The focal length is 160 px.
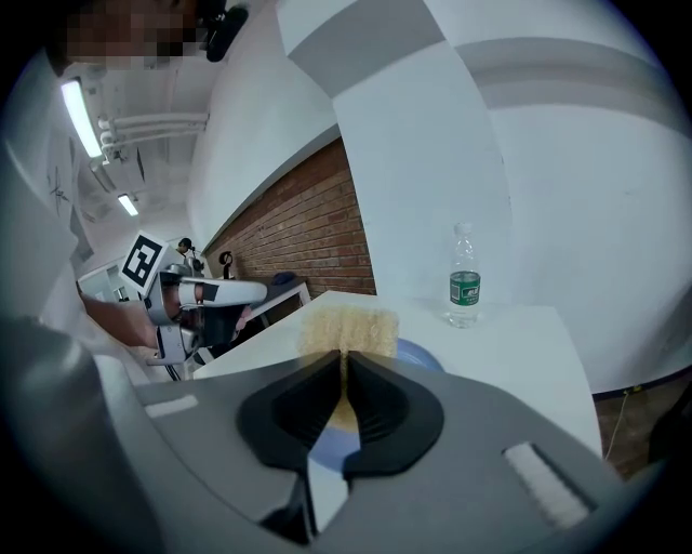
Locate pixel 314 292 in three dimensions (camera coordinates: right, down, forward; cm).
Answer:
(-21.8, 16.1, 115.4)

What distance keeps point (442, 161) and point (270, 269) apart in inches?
58.85

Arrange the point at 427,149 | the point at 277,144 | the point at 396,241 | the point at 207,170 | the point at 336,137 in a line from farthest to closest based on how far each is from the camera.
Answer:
the point at 207,170 > the point at 277,144 > the point at 336,137 > the point at 396,241 > the point at 427,149

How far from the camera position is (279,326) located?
1.750ft

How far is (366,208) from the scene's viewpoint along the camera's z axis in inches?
19.65

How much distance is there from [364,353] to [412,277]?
43.3 cm

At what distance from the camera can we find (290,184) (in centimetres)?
92.9

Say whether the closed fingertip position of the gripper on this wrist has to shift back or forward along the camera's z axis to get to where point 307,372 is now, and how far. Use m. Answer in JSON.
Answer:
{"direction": "back", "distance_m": 0.033}

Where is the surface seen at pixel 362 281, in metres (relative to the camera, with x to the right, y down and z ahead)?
(0.098, 0.062, 0.863)

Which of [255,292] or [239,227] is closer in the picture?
[255,292]

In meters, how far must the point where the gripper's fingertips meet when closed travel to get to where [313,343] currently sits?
0.02

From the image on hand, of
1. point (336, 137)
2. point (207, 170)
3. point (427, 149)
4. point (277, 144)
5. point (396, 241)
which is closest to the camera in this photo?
point (427, 149)

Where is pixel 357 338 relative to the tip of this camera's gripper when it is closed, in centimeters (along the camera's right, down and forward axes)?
(1.7, -0.2, 1.1)

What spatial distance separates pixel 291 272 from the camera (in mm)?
1238

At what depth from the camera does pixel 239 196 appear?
110.8 cm

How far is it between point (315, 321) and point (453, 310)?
1.106ft

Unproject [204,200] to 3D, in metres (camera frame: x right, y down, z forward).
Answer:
(-2.033, -1.015, 1.839)

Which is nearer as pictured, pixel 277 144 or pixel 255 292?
pixel 255 292

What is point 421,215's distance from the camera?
15.97 inches

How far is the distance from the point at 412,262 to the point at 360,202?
0.25 m

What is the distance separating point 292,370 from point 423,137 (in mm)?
513

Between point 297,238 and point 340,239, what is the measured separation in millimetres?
361

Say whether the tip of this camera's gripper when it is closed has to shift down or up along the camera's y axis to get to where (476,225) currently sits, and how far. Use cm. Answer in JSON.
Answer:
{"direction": "up", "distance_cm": 16.2}

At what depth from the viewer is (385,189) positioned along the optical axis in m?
0.44

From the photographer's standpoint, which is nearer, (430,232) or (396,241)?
(430,232)

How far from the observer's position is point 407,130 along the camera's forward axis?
1.102ft

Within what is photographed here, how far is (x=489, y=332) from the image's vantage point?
27.1cm
